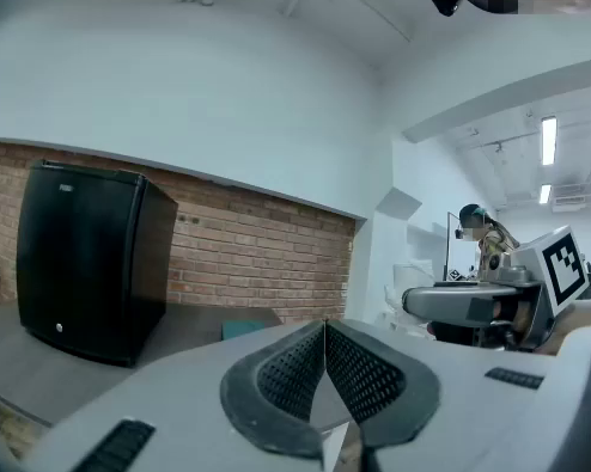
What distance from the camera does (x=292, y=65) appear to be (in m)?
1.022

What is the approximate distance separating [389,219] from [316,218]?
1.882 ft

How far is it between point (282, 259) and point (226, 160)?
64.0cm

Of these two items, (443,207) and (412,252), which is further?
(443,207)

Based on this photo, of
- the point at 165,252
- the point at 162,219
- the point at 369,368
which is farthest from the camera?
the point at 165,252

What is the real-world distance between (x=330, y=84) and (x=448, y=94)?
0.899 metres

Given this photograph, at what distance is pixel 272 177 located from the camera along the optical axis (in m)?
0.960

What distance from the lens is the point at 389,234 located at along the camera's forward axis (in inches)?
49.06

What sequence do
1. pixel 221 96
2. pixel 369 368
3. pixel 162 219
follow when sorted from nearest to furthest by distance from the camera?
pixel 369 368, pixel 162 219, pixel 221 96

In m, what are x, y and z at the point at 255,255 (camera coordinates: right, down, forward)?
(-0.232, 0.110, 1.046)

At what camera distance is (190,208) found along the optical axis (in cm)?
91.3

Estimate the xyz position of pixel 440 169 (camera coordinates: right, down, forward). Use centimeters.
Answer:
(192.3, -91.2, 186.1)

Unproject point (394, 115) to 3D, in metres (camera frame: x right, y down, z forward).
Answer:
(0.820, -1.056, 1.228)

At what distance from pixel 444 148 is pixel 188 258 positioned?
3316 millimetres

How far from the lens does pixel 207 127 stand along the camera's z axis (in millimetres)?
820

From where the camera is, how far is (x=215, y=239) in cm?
96.3

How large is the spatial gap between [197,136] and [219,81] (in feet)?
1.275

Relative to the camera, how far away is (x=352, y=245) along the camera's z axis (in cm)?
133.0

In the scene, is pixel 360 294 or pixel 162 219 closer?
pixel 162 219

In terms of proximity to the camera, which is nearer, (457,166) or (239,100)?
(239,100)

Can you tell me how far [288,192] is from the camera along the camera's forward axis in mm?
999

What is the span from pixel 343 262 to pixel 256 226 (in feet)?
2.228

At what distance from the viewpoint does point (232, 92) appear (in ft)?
2.837
